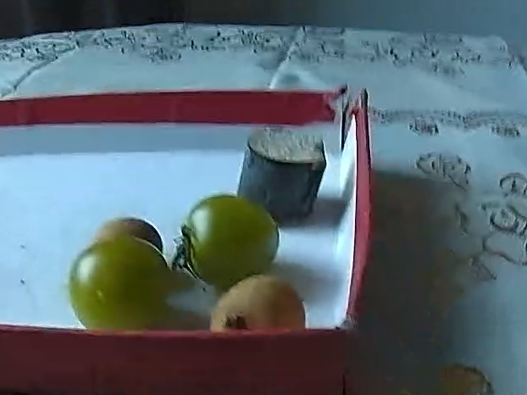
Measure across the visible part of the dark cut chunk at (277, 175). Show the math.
Real span ≈ 3.4 cm
Endpoints: (240, 169), (321, 183)
Span in pixels = √((321 − 240)² + (183 − 169)²) = 82 px
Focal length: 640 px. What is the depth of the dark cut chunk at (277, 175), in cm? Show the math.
Depth = focal length × real span ÷ span in pixels = 640 × 3.4 ÷ 82 = 26.5 cm
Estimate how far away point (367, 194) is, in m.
0.224
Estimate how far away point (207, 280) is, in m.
0.223
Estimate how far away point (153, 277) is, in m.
0.199
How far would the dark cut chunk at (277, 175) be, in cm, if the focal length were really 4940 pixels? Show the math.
Depth = focal length × real span ÷ span in pixels = 4940 × 3.4 ÷ 82 = 204.8 cm
